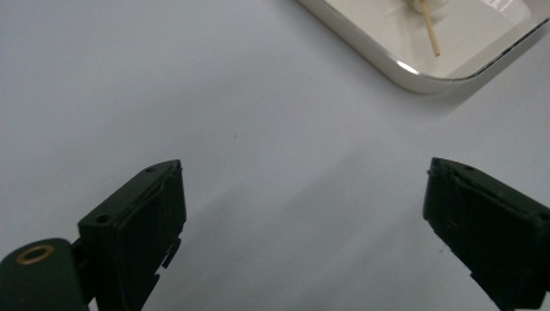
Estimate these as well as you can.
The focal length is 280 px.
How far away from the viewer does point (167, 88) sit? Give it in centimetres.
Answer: 14.9 centimetres
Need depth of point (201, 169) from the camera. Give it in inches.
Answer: 5.1 inches
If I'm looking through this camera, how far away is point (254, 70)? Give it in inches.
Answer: 6.2 inches
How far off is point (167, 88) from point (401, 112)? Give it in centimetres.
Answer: 12.6 centimetres
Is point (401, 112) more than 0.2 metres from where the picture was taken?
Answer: no
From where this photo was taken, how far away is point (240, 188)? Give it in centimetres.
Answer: 12.7 centimetres
